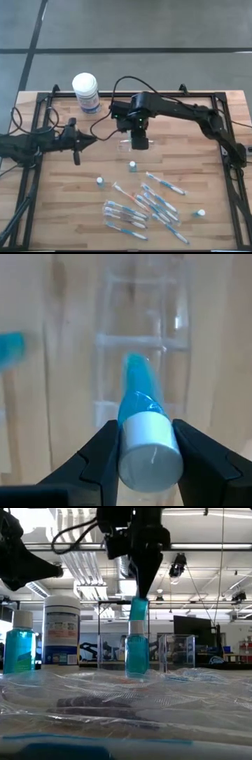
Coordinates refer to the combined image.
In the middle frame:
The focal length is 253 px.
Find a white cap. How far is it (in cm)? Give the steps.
Location: (141, 421)
Edges: (151, 412), (151, 492)
Size in the image = 492 - 412 = 80 px
Real size: about 2.9 cm
Depth = focal length * real size / size in the image = 253 * 2.9 / 80 = 9.2 cm
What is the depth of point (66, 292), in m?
0.236
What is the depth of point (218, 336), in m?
0.254
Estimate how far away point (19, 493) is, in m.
0.034
